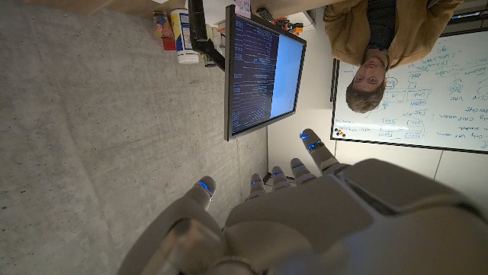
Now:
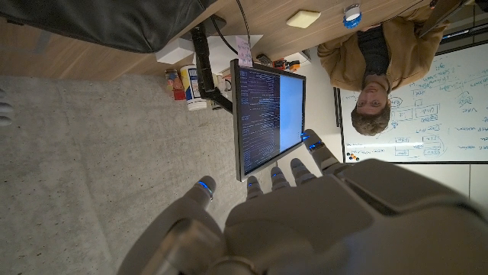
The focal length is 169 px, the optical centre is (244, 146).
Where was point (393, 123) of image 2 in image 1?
[384, 104]
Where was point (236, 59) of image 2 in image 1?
[233, 6]
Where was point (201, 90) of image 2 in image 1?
[193, 40]
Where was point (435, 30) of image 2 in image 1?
[448, 6]
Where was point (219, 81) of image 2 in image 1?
[214, 34]
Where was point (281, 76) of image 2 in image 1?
[281, 36]
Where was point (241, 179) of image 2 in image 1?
[228, 139]
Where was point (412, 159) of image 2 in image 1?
[393, 140]
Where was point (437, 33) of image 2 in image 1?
[448, 10]
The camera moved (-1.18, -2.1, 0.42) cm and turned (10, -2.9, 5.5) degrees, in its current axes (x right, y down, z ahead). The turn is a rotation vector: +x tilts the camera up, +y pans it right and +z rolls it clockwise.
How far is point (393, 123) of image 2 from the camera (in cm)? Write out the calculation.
Same point in image 1: (384, 104)
Lens distortion: small
With the camera's turn undone = (384, 104) rotated by (-10, 2.9, -5.5) degrees = (390, 120)
Shift in x = 390 - 393 = -3 px, too small to triangulate
Depth by eye ~ 148.3 cm
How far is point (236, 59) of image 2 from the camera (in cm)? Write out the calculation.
Same point in image 1: (233, 6)
Lens distortion: small, but non-square pixels can throw off triangulation
Depth by eye ~ 52.2 cm
